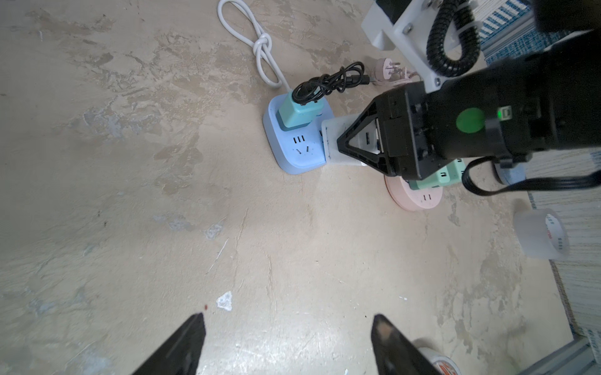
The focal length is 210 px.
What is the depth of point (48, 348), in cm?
16.9
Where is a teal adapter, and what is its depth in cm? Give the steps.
Position in the image: (295, 116)
Endpoints: (278, 109), (316, 116)
Span in pixels = sqrt((316 - 278)^2 + (116 - 109)^2) = 39 px
Real span: about 4.6 cm
Depth = focal length * real span / span in pixels = 210 * 4.6 / 39 = 24.8 cm
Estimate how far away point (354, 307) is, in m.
0.275
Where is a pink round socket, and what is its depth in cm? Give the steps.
Position in the image: (412, 199)
Endpoints: (388, 190), (439, 202)
Span in pixels = sqrt((439 - 388)^2 + (202 - 190)^2) = 52 px
Real span: about 8.6 cm
Depth = focal length * real span / span in pixels = 210 * 8.6 / 52 = 34.7 cm
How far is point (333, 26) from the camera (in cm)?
39.5
